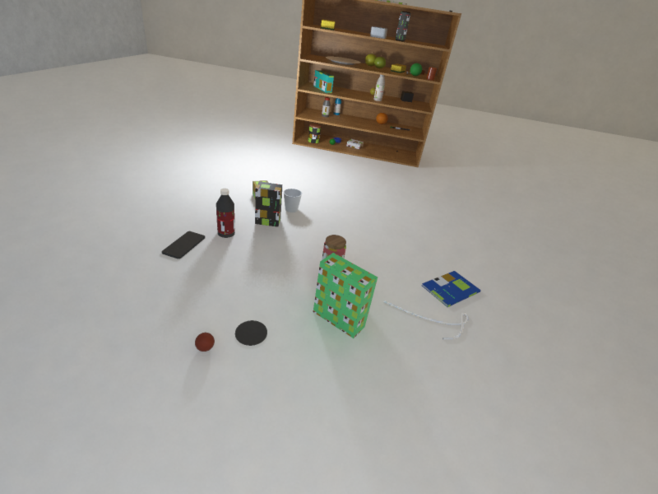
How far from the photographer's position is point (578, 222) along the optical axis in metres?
1.88

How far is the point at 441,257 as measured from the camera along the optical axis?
4.719 feet

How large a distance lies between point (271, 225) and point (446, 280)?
709mm

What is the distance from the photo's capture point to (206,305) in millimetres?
1062

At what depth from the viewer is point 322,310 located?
106.6 centimetres

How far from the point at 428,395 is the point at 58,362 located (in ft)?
2.94

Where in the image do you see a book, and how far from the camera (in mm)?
(451, 288), 1264 mm

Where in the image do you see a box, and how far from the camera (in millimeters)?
(268, 203), 1410 millimeters

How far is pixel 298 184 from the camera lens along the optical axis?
183.0 centimetres

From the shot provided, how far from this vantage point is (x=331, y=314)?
3.428 feet

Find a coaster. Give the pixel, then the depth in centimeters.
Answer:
(251, 333), 99.2 centimeters

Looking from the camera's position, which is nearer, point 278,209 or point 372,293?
point 372,293

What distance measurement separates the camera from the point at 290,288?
1.17m

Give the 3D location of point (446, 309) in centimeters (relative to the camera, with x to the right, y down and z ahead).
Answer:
(38.6, 20.5, 118.4)

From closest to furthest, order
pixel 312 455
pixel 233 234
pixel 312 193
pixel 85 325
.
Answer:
pixel 312 455 → pixel 85 325 → pixel 233 234 → pixel 312 193

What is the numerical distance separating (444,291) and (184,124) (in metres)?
1.99

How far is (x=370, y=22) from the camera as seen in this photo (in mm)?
2115

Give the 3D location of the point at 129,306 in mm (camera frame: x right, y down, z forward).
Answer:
(-566, 169, 1020)

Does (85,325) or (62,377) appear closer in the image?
(62,377)

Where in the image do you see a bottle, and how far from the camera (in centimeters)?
(225, 215), 130.4 centimeters

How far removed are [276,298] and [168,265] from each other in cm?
38.6
